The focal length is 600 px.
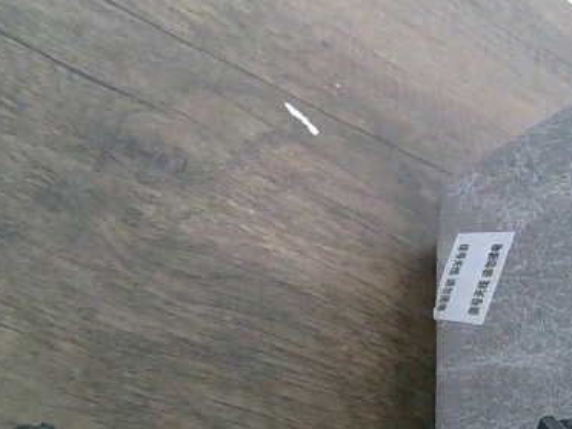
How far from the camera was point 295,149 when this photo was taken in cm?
19.6

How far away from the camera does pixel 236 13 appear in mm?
215

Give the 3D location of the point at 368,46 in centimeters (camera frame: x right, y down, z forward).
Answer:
(3.4, -6.9, 25.0)

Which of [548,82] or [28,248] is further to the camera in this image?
[548,82]

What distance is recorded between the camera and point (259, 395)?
5.70 inches

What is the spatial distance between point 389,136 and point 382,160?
0.015m

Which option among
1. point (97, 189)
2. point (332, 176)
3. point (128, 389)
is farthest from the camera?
point (332, 176)

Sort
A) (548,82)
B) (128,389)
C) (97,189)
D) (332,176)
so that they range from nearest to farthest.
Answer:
1. (128,389)
2. (97,189)
3. (332,176)
4. (548,82)

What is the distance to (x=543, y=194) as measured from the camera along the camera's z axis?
155 millimetres

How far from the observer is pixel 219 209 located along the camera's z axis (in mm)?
167

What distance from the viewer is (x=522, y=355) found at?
0.136 metres

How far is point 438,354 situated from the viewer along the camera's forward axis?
16.2 cm

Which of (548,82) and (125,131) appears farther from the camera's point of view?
(548,82)

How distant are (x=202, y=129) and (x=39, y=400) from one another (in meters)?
0.090

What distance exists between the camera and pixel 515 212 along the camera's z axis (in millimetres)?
161

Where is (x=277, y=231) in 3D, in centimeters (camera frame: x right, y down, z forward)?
(-0.2, 0.5, 17.5)

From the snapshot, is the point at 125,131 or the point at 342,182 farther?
the point at 342,182

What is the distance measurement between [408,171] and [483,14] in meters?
0.156

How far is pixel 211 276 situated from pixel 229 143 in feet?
0.150

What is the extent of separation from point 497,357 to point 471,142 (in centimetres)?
13.3

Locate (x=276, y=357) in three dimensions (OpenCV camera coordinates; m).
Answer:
(-0.003, 0.037, 0.153)

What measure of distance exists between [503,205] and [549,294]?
35mm

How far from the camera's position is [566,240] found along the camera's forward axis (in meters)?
0.141
